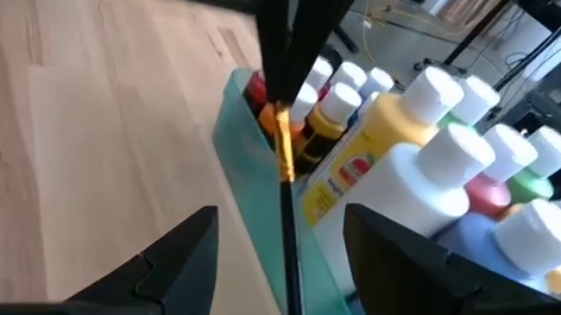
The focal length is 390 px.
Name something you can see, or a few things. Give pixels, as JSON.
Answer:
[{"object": "dark handle", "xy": [289, 283]}]

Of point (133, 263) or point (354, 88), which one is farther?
point (354, 88)

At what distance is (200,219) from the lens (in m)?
0.092

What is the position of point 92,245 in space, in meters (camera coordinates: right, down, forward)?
(-0.119, 0.055, 0.234)

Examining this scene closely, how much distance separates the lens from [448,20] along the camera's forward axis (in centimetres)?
474.5

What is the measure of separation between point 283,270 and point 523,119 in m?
2.745

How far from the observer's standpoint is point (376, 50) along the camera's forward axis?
3.200 meters

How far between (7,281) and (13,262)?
11mm

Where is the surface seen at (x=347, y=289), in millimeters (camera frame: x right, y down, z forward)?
(40, 80, 237)

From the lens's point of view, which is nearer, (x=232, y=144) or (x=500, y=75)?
(x=232, y=144)

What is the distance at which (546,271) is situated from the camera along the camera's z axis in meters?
0.178

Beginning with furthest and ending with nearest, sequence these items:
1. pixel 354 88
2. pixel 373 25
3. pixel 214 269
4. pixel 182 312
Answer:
pixel 373 25 → pixel 354 88 → pixel 214 269 → pixel 182 312

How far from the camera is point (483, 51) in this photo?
13.453ft

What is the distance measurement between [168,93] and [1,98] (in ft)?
0.457

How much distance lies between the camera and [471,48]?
4024 millimetres

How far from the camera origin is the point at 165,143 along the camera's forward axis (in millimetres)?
323

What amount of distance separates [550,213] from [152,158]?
257mm

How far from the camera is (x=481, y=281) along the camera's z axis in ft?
0.215
